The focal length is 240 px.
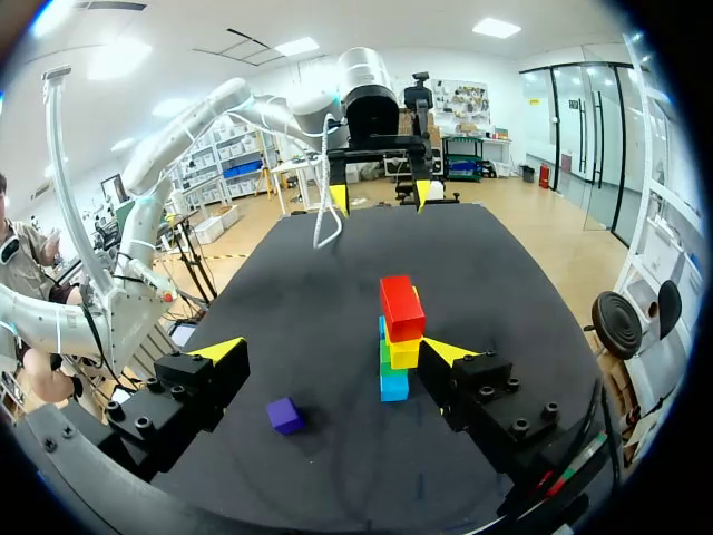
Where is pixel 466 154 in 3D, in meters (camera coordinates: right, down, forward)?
(2.246, -1.885, 3.508)

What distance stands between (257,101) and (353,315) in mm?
604

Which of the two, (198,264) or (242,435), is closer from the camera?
(242,435)

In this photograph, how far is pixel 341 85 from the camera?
324 millimetres

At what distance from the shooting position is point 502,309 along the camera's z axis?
0.305m

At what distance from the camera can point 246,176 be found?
4354 mm

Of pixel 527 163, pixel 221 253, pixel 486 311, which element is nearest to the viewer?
pixel 486 311

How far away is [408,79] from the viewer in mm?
3203

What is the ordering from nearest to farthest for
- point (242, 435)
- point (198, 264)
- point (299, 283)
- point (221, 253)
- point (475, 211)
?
point (242, 435), point (299, 283), point (475, 211), point (198, 264), point (221, 253)

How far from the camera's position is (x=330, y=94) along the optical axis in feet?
1.151

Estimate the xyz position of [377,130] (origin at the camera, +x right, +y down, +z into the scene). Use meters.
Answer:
(0.048, -0.173, 0.283)

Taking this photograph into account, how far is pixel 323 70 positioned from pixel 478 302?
4.614 meters

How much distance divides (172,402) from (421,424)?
9.53 inches

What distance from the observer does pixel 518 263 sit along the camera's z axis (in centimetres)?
38.6

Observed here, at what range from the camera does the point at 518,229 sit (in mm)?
1945

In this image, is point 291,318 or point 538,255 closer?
point 291,318

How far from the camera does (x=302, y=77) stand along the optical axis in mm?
3383

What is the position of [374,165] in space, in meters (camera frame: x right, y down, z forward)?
(0.596, -1.663, 3.934)

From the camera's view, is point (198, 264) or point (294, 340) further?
point (198, 264)

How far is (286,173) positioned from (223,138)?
1707 millimetres

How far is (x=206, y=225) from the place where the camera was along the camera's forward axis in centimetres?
275.9

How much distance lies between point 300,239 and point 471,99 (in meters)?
4.629

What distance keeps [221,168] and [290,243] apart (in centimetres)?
477.3
